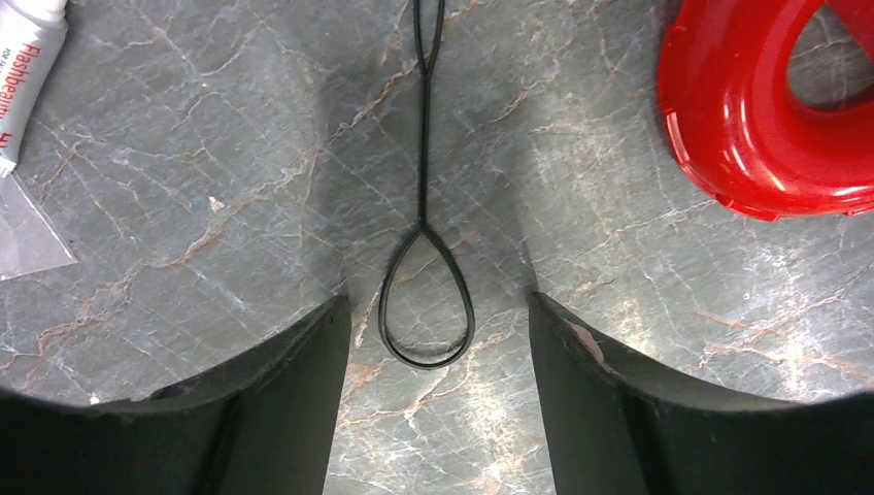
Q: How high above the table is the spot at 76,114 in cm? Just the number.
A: 0.0
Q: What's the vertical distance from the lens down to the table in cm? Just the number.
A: 12.5
